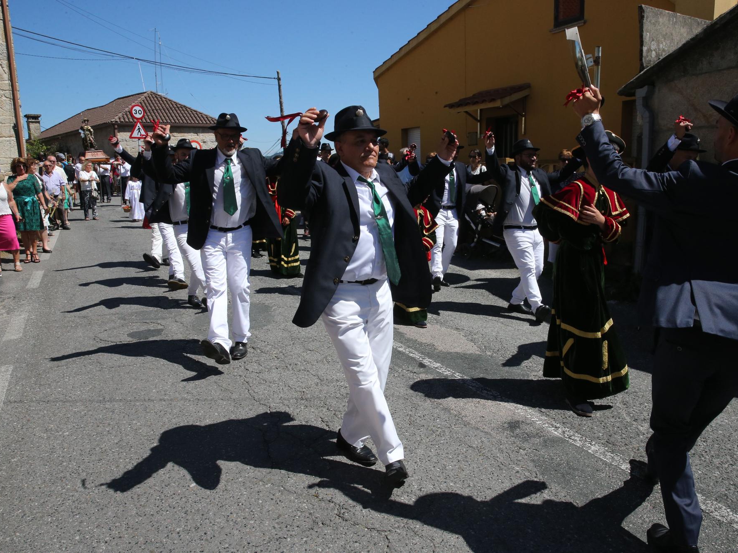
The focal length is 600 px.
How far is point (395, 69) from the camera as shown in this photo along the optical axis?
19843 mm

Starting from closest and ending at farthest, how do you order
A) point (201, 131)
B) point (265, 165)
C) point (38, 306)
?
point (265, 165)
point (38, 306)
point (201, 131)

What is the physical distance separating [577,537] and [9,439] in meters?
3.53

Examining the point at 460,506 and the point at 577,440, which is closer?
the point at 460,506

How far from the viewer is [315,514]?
9.90 feet

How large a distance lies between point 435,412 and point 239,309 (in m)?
2.10

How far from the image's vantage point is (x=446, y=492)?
10.4ft

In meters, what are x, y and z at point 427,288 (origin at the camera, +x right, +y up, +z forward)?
(0.34, -0.07, 3.47)

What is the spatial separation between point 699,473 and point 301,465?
2.26 metres

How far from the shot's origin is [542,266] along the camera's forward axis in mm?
7017

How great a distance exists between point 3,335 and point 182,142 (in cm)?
295

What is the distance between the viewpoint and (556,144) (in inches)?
530

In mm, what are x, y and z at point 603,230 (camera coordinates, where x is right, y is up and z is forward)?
(1627, 320, 4093)

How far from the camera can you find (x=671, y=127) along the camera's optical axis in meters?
7.60

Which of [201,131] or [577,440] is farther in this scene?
[201,131]

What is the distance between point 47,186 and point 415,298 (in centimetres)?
1562

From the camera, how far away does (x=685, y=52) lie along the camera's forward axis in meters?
7.24

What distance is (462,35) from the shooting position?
642 inches

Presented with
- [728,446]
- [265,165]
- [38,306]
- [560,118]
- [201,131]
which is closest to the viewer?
[728,446]

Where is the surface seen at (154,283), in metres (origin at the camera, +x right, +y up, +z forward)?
(-3.26, -0.11, 9.15)

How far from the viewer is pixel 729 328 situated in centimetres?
234

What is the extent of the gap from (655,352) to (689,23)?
8.14 metres
